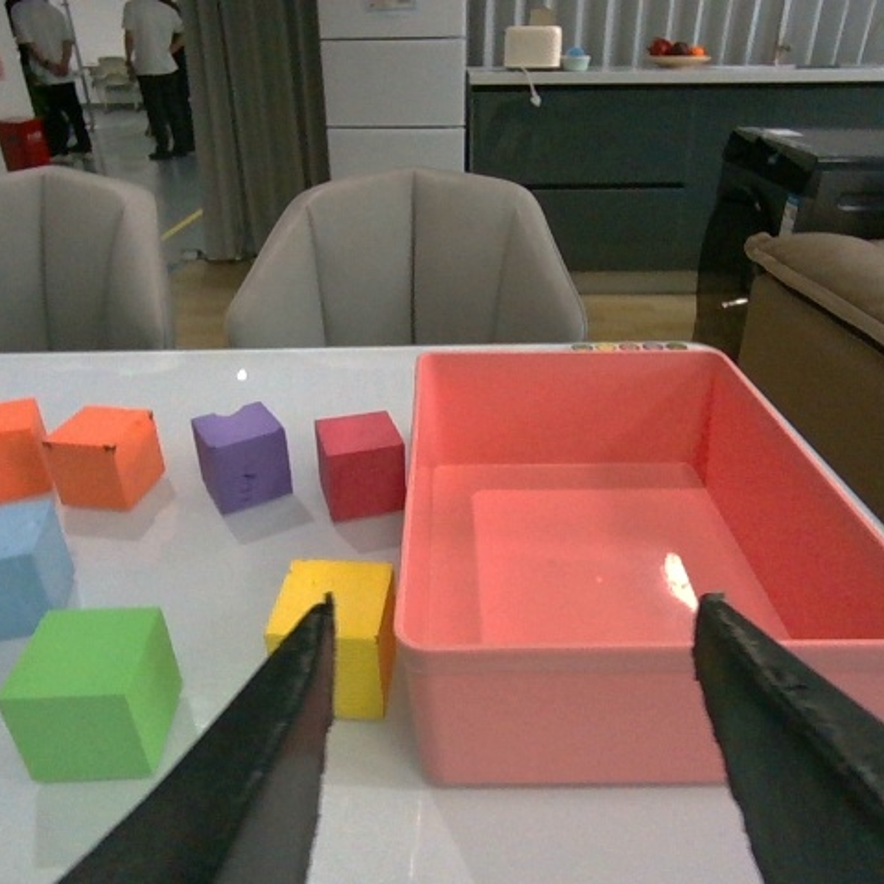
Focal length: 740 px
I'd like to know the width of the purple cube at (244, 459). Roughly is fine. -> 7 cm wide.
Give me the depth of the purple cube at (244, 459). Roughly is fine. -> The camera is 57 cm from the purple cube at (244, 459).
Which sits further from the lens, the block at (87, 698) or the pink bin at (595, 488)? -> The pink bin is further.
